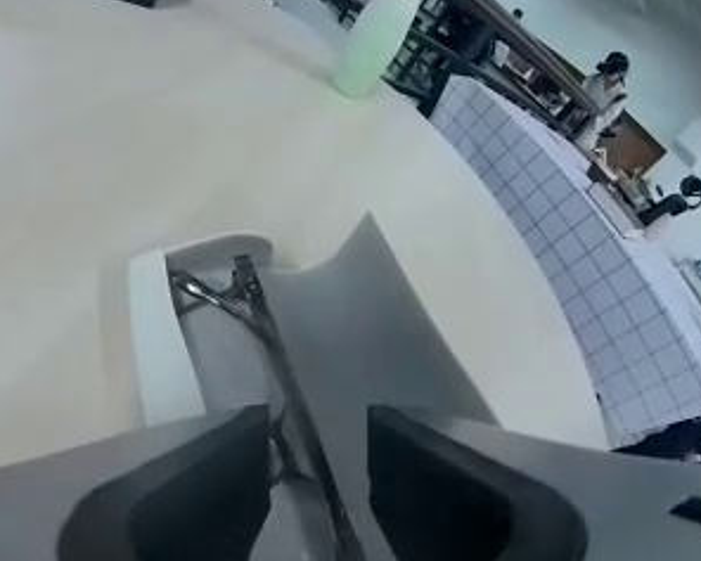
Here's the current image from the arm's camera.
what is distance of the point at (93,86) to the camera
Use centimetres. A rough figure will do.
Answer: roughly 17 cm
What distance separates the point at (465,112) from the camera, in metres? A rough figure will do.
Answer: roughly 0.96 m
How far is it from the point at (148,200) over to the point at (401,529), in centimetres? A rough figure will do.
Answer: roughly 17 cm
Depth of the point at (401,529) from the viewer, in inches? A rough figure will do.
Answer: roughly 3 in
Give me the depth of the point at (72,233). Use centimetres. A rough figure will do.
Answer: roughly 12 cm
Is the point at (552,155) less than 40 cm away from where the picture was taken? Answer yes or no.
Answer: no
